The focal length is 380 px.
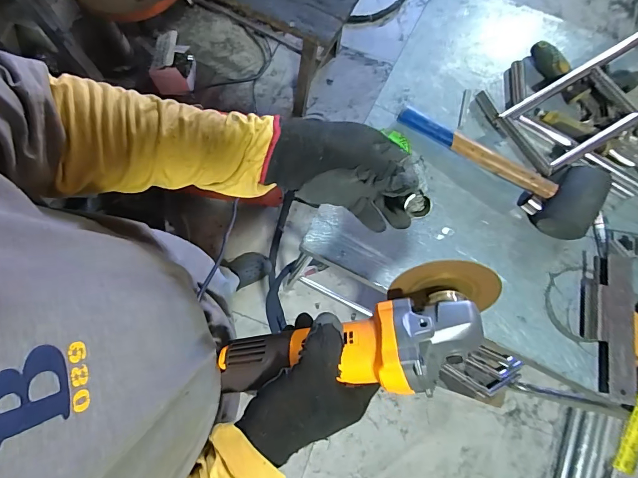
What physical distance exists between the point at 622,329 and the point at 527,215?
7.67 inches

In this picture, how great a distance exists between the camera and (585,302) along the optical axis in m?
0.593

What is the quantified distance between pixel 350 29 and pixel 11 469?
1.883 m

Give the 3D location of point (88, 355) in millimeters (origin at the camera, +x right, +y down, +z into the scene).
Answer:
(-133, 67, 203)

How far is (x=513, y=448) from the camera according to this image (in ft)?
4.619

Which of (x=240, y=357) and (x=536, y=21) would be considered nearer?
(x=240, y=357)

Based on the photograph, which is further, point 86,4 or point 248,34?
point 248,34

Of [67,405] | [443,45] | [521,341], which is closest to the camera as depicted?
[67,405]

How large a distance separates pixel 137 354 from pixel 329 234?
14.63 inches

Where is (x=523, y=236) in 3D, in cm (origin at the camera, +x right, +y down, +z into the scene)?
(30.8, -0.4, 61.5)

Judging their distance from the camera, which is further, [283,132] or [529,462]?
[529,462]

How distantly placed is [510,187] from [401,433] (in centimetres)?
104.6

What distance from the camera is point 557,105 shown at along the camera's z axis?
66.0 centimetres

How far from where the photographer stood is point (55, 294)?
7.80 inches

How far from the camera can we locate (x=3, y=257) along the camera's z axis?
0.177m

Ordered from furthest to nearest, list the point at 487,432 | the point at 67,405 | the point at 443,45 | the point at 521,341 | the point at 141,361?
the point at 487,432 > the point at 443,45 > the point at 521,341 > the point at 141,361 > the point at 67,405

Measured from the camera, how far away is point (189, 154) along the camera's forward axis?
1.151 feet

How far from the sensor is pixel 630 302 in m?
0.581

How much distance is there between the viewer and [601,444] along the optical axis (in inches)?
55.27

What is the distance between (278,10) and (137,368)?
1267 millimetres

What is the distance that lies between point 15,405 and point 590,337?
2.199 ft

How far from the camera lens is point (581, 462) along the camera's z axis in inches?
55.60

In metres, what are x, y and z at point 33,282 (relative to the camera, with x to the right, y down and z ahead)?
(-0.155, 0.024, 0.187)
